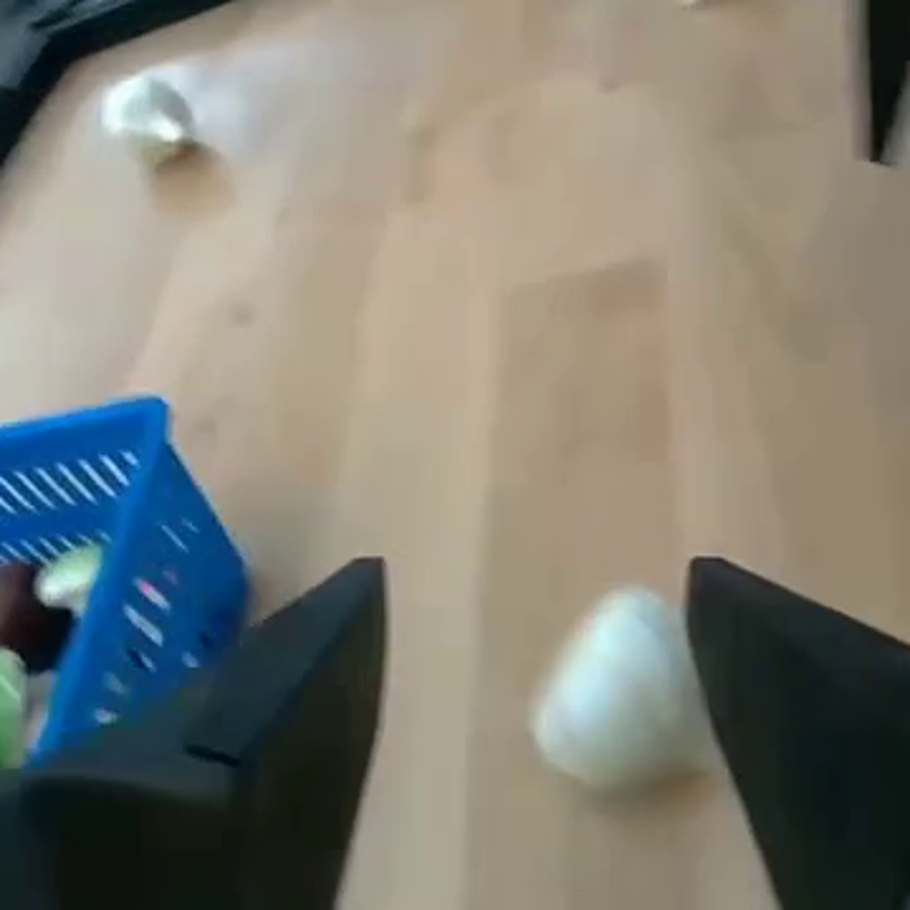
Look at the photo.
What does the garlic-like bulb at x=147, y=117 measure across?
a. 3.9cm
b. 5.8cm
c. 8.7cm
a

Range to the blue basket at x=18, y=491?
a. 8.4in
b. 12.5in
a

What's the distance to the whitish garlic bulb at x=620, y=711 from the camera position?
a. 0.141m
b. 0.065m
a

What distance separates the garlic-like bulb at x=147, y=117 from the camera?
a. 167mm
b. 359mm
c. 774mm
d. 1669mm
b

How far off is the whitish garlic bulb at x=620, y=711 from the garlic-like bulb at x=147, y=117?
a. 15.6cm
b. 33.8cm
b

